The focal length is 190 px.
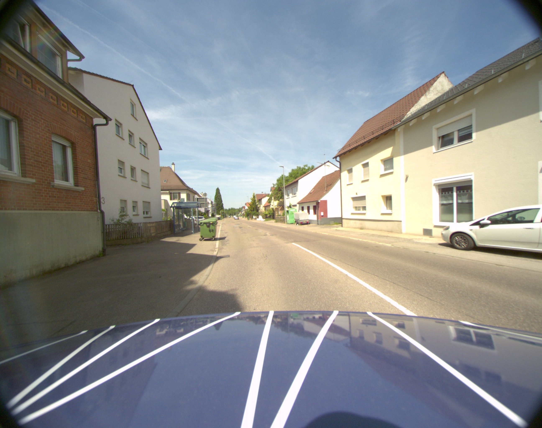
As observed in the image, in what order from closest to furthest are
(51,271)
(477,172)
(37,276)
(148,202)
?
(37,276), (51,271), (477,172), (148,202)

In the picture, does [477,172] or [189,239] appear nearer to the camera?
[477,172]

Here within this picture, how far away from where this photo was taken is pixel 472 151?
774cm

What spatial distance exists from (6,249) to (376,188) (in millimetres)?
15861

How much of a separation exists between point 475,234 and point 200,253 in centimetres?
1043

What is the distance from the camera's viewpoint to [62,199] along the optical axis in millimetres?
5891

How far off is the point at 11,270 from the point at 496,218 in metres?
13.0

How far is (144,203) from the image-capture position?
644 inches

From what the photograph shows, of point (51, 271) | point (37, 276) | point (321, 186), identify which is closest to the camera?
point (37, 276)

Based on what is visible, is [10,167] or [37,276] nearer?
[10,167]

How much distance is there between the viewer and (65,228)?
19.3 ft

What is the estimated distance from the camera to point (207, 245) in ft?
37.9

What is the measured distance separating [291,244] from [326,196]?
13376 mm

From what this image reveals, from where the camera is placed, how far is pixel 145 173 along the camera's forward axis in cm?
1669

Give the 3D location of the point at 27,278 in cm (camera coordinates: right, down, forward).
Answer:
(-607, 155, 472)

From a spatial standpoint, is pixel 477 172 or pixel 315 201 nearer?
pixel 477 172

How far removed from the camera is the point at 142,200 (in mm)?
15714

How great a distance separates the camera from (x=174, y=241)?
1267 centimetres

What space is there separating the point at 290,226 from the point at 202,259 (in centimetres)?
1550

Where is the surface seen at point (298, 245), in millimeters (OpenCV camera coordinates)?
(1267, 1396, 9204)

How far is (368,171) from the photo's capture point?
13.7 metres

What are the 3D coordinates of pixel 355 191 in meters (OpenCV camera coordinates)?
(6.60, -1.97, 15.07)

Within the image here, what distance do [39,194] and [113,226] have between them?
24.1 feet
